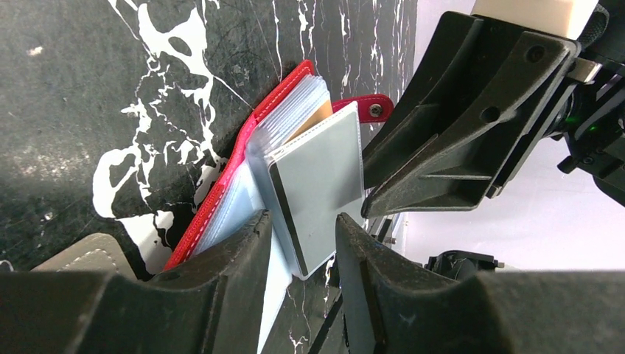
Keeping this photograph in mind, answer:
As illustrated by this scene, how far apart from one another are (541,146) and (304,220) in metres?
0.54

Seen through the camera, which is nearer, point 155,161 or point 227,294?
point 227,294

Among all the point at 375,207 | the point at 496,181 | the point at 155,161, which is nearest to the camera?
the point at 155,161

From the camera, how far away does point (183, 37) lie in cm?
10.7

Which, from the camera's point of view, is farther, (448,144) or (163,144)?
(448,144)

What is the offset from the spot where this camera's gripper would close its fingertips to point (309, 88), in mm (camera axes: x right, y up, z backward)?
(4, 65, -15)

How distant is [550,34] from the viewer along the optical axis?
0.15 meters

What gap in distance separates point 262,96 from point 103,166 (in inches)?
3.25

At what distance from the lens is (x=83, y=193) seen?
85mm

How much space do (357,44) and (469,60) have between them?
0.356ft

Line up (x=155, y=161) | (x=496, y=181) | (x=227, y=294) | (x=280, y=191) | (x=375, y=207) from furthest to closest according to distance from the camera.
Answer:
(x=496, y=181) → (x=375, y=207) → (x=280, y=191) → (x=155, y=161) → (x=227, y=294)

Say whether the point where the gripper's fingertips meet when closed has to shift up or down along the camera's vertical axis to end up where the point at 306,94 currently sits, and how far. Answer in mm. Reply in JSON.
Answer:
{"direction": "up", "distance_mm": 61}

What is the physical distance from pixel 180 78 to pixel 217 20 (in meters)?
0.03

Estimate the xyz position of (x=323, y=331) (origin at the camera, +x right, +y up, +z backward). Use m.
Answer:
(0.015, -0.140, -0.294)

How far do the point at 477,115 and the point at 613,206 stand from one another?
1.838 feet

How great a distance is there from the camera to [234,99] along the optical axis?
0.444ft

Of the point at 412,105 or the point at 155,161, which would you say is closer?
the point at 155,161

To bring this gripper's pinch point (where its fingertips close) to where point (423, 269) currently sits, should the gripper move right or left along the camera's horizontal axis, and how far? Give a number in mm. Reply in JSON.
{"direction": "right", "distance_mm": 32}

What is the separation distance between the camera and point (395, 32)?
382mm

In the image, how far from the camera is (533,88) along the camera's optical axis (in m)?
0.15

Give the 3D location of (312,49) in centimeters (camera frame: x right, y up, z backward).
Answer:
(0.4, 8.0, -19.4)

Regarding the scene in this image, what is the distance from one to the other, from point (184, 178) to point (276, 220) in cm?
5.2

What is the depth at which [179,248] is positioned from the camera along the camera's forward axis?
0.360 ft

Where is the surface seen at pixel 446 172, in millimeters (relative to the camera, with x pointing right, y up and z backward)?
(76, 4, -172)

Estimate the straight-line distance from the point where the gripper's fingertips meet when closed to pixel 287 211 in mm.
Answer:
8

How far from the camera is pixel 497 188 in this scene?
0.19 metres

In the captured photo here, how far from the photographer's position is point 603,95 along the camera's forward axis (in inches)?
8.17
